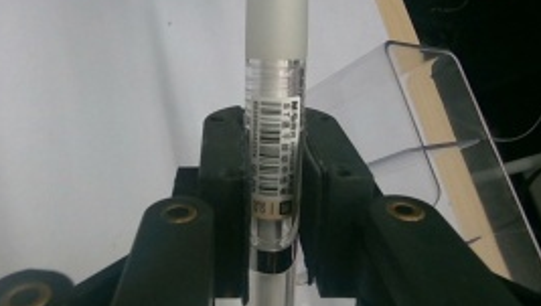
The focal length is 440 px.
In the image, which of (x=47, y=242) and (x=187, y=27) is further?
(x=187, y=27)

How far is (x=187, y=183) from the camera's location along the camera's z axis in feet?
0.277

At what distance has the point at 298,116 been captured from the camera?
8.2 centimetres

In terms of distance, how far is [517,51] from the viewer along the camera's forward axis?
1.528 meters

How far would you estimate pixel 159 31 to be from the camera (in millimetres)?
232

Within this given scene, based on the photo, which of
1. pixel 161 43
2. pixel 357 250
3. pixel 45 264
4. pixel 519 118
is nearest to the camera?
pixel 357 250

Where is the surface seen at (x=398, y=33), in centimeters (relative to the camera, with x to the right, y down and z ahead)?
(12.9, -12.2, 45.5)

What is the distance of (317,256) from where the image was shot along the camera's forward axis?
3.26 inches

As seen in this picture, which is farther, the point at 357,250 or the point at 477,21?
the point at 477,21

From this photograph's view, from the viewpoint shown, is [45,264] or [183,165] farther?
[183,165]

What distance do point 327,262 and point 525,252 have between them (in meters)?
0.152

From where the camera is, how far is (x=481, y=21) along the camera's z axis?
5.623ft

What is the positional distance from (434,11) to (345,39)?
1.606m

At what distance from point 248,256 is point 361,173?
0.026 metres

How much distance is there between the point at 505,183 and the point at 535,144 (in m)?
1.599

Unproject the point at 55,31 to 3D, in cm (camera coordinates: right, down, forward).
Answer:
(-9.9, -5.6, 19.2)

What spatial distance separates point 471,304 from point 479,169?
6.57 inches

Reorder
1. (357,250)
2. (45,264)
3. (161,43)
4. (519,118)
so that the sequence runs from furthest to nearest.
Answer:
(519,118), (161,43), (45,264), (357,250)

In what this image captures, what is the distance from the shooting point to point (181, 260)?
61mm

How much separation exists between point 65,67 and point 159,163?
2.40 inches

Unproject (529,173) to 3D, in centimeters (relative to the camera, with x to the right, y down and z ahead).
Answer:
(79.8, 5.9, 144.9)

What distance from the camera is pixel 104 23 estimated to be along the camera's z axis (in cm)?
21.1

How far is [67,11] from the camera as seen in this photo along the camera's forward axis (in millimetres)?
199
